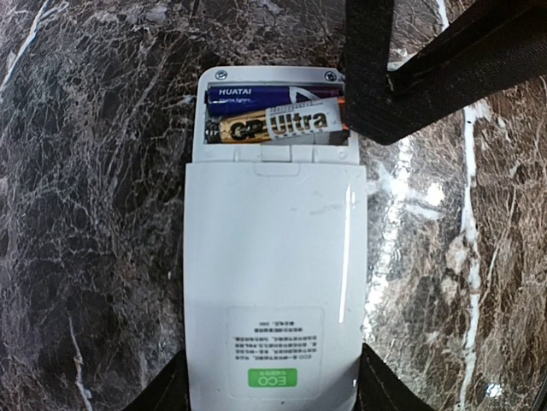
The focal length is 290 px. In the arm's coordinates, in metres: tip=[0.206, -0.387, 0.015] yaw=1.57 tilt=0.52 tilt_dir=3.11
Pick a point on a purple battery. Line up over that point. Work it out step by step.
Purple battery: at (226, 100)
Going straight down, the gripper lands at: (273, 362)
Offset right in the picture ≈ -0.013 m
Offset up in the picture ≈ 0.086 m
Picture right, in the arm's axes = (cos(yaw), sin(yaw)) = (cos(1.57), sin(1.57)) = (0.001, 1.000)
Picture up, in the arm's axes = (-sin(yaw), cos(yaw)) = (-1.000, 0.001)
Move = offset right × picture right + offset up × picture up = -0.013 × (0.001, 1.000) + 0.086 × (-1.000, 0.001) = (-0.086, -0.013) m
New position = tip + move = (0.206, -0.387) + (-0.086, -0.013) = (0.120, -0.400) m
Length of the move = √((-0.086)² + (-0.013)²) = 0.087 m
Lined up already (within 0.02 m)? 0.087 ≥ 0.02, so no
